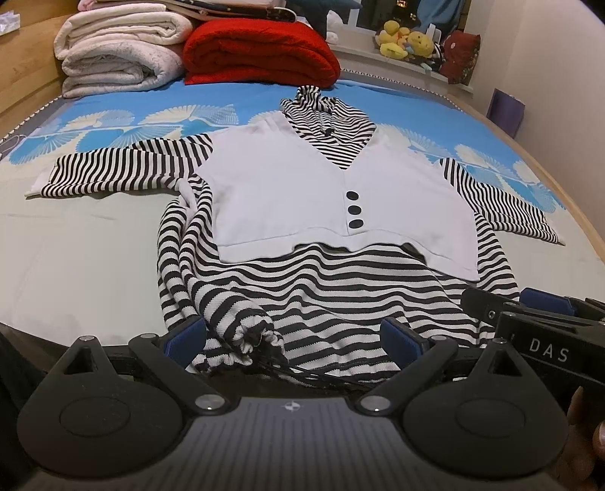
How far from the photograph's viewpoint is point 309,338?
0.761ft

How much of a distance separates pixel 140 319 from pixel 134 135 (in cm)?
47.6

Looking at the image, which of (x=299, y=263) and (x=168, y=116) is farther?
(x=168, y=116)

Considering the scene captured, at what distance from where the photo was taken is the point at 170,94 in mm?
745

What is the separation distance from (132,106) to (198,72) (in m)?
0.29

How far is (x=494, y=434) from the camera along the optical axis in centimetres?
4.0

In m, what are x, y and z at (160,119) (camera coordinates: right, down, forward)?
(-0.336, -0.332, 0.587)

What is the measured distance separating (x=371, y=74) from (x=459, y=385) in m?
1.60

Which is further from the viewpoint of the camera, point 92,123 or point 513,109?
point 513,109

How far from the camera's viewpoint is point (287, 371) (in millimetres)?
223

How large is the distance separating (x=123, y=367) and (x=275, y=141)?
520 millimetres

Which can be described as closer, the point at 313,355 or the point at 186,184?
the point at 313,355

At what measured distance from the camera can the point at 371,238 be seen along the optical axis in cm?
34.8

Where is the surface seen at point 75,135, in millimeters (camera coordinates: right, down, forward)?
(-577, -309, 518)

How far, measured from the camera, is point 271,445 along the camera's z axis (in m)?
0.05

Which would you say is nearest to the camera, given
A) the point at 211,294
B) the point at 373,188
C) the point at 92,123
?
the point at 211,294

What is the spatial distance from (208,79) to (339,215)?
2.623 feet

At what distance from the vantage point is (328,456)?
0.04 meters

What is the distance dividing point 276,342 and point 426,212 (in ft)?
1.12

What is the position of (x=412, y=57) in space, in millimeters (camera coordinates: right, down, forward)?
(674, -1128, 1232)

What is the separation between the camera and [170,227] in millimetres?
275

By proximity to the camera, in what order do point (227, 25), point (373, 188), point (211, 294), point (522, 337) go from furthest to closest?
1. point (227, 25)
2. point (373, 188)
3. point (211, 294)
4. point (522, 337)

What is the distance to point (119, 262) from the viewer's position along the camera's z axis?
0.964 feet
